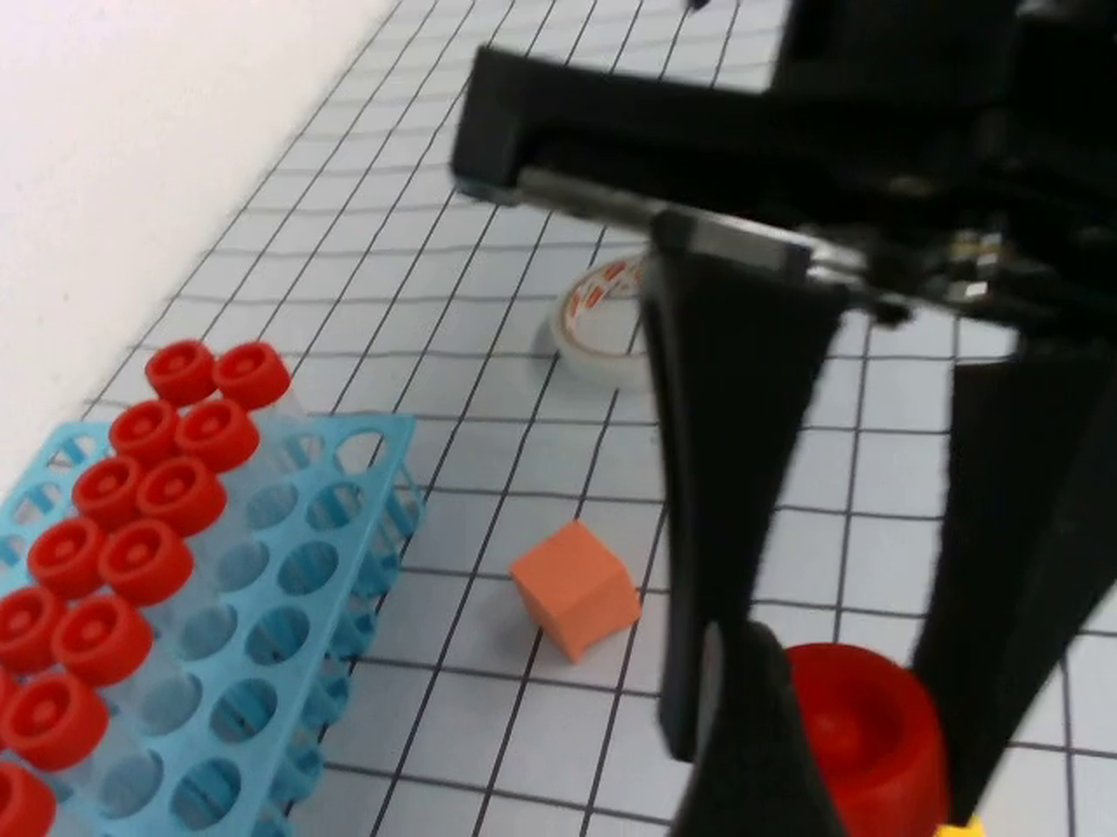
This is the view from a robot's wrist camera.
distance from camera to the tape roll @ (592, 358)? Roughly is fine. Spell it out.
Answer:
Fifty-four centimetres
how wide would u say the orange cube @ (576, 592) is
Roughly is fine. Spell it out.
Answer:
Four centimetres
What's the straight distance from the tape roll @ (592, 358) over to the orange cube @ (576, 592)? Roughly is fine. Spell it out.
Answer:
Sixteen centimetres
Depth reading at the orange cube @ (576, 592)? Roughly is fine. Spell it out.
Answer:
Forty-one centimetres
